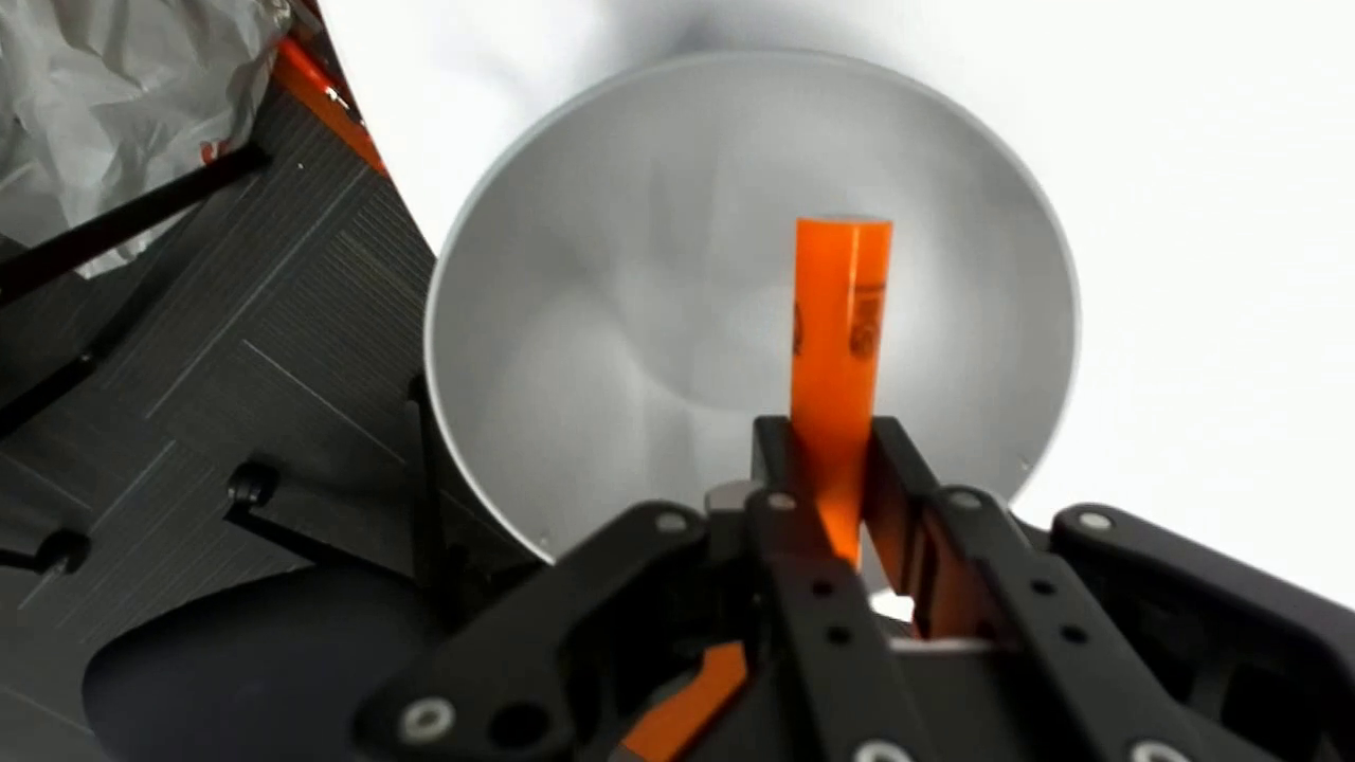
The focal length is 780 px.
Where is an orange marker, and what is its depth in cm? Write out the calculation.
Pixel: (839, 241)
Edges: (791, 383), (874, 392)
Size in the image = √((874 − 791)² + (392 − 383)²) = 83 px
Real size ≈ 1.6 cm
Depth = focal length × real size ÷ size in the image = 780 × 1.6 ÷ 83 = 15.0 cm
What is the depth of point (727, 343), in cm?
27.0
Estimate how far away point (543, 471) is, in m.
0.25
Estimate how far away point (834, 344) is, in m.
0.15
